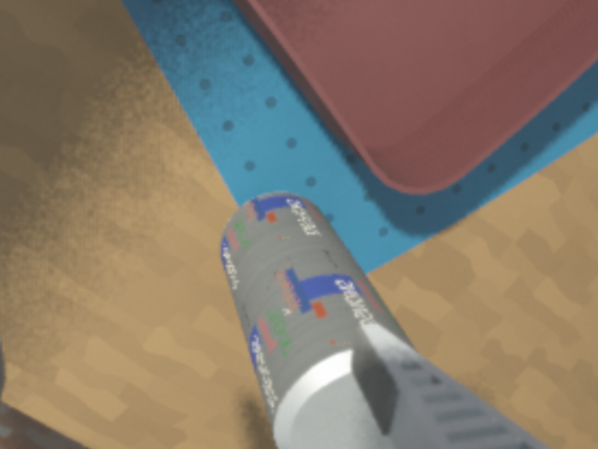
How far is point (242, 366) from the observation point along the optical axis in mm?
351

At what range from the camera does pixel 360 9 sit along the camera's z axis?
286mm

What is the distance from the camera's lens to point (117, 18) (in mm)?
265

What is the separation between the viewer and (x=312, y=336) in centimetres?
20.9

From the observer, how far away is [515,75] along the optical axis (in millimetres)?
295

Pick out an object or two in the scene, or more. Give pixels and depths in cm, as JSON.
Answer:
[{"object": "can", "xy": [305, 331], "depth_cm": 21.3}]
